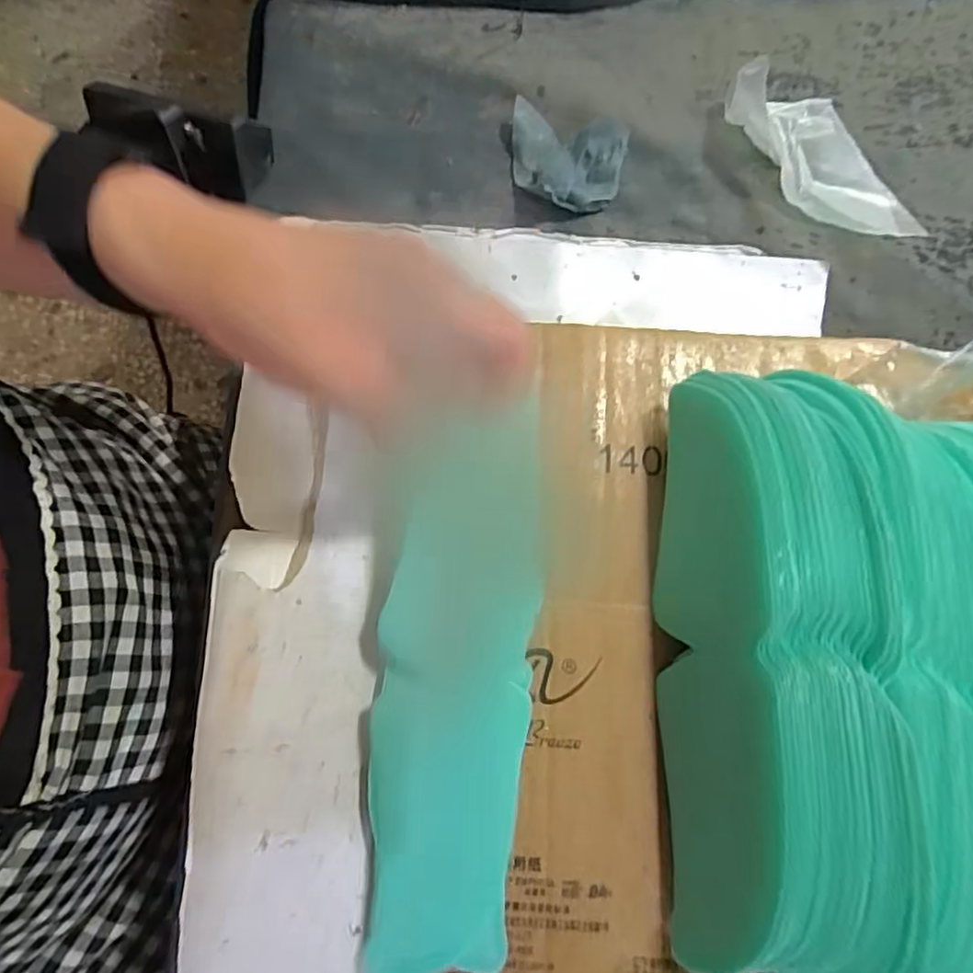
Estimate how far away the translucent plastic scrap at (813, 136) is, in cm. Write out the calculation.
Edges: (757, 56), (895, 237)
Actual size ≈ 12.4 cm
Size in pixels = √((895 - 757)² + (237 - 56)²) = 228 px
Focal length ≈ 630 px
Distance = focal length · actual size / size in pixels = 630 · 12.4 / 228 = 34.3 cm
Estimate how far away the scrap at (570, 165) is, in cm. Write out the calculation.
Edges: (510, 143), (621, 175)
Actual size ≈ 6.2 cm
Size in pixels = √((621 - 510)² + (175 - 143)²) = 116 px
Distance = focal length · actual size / size in pixels = 630 · 6.2 / 116 = 33.7 cm
